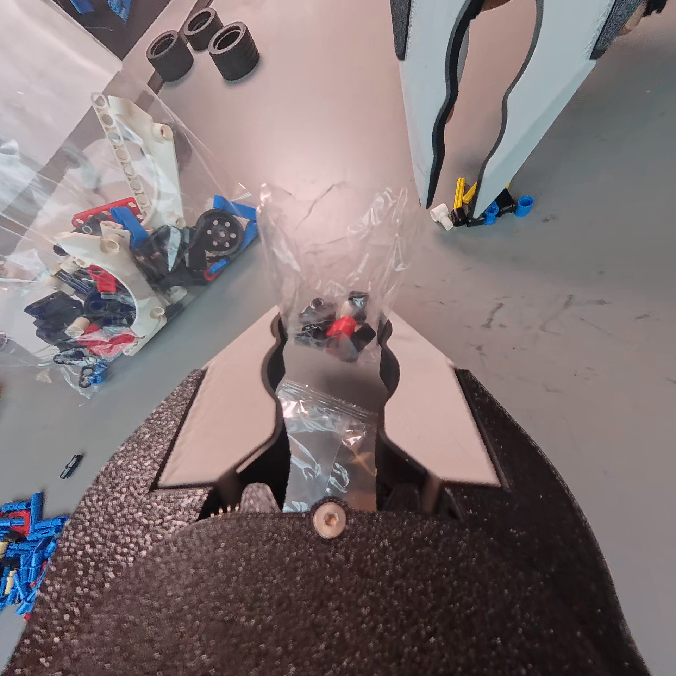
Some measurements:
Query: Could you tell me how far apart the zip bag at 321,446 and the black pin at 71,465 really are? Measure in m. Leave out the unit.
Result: 0.180
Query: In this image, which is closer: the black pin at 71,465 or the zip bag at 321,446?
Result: zip bag
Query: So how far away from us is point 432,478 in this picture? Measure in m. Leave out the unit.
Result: 0.064
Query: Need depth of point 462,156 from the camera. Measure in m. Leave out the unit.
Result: 0.182
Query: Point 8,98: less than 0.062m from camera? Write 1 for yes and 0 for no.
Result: 0
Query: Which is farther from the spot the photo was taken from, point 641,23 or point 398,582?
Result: point 641,23
